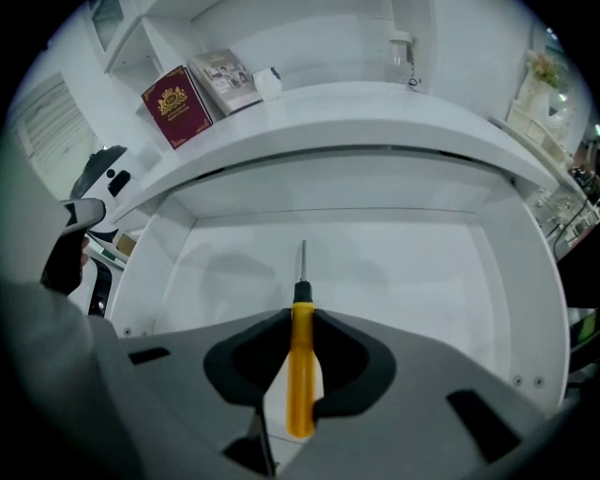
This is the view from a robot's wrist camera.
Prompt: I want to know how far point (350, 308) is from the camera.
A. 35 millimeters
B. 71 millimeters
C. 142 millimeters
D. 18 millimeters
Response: C. 142 millimeters

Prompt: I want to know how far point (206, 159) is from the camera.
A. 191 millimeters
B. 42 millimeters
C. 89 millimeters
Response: C. 89 millimeters

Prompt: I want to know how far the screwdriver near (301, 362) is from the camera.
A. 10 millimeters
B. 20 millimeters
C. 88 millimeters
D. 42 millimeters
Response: C. 88 millimeters

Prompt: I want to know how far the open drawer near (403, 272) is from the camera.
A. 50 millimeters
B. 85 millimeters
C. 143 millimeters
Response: C. 143 millimeters

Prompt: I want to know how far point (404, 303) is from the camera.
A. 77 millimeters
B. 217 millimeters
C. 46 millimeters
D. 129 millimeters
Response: D. 129 millimeters

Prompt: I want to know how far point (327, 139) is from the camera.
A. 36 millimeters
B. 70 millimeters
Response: B. 70 millimeters

